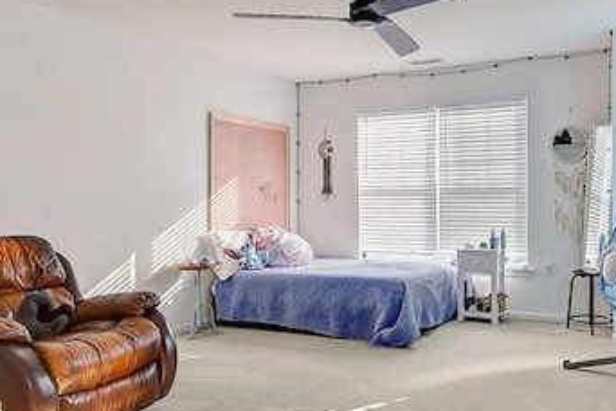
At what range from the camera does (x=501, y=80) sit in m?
5.76

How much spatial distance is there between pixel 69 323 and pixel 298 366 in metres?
1.49

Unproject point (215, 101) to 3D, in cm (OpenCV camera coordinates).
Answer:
(-85, -99, 594)

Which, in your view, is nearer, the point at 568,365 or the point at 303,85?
the point at 568,365

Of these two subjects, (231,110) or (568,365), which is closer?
(568,365)

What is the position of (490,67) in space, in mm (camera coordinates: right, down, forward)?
(1833, -1378, 5819)

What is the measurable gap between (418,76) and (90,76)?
10.4ft

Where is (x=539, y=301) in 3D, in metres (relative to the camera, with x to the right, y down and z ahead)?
(2.21, 0.92, 5.50)

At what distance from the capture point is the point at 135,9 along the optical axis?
4.46 m

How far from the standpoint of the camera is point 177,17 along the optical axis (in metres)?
4.59

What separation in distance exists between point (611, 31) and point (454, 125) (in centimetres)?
186

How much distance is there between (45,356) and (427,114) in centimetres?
441

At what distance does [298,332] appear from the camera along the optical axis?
5309 millimetres

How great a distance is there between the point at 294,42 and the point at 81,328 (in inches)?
115

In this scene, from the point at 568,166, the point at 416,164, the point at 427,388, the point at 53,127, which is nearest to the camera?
the point at 427,388

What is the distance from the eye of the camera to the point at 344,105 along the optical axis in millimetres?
6750

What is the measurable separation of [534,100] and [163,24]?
132 inches

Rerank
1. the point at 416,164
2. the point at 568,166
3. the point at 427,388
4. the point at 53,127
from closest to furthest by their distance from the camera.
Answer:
the point at 427,388 → the point at 53,127 → the point at 568,166 → the point at 416,164

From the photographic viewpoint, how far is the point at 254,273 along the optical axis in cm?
552

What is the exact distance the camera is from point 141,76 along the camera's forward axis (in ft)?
17.0

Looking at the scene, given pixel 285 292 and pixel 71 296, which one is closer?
pixel 71 296

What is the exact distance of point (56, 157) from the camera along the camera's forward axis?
4.57 metres

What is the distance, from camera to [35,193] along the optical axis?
444 cm
